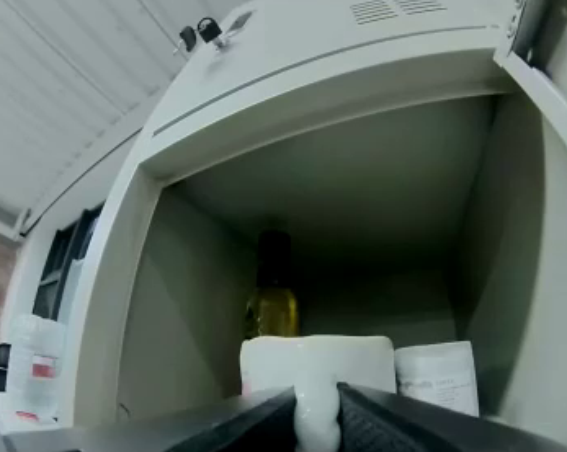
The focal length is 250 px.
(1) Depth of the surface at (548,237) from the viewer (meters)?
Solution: 0.095 m.
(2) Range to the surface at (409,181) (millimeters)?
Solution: 216 mm.
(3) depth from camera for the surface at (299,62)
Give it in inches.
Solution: 6.0 in.
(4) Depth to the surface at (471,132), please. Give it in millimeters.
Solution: 159 mm.
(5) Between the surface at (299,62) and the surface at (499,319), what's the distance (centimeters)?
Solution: 27.3 cm.
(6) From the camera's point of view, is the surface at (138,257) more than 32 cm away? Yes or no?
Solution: No.
